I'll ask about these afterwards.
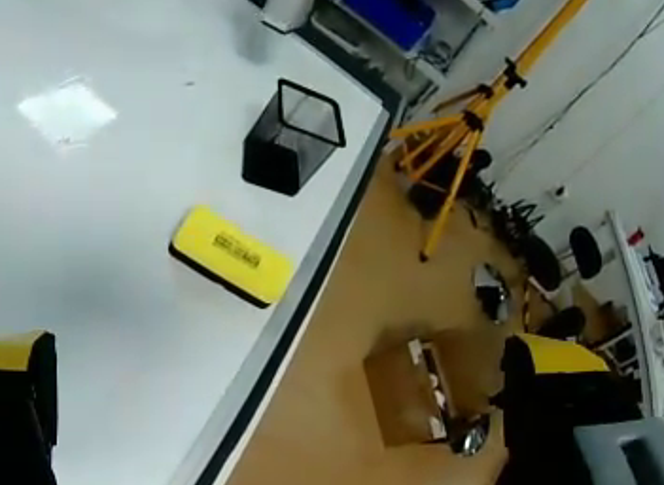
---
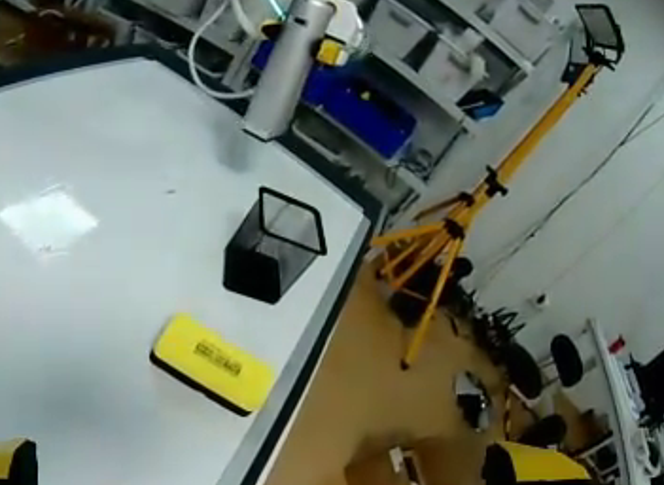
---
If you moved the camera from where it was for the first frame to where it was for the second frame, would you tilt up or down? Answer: up
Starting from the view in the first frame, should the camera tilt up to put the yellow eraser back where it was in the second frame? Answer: yes
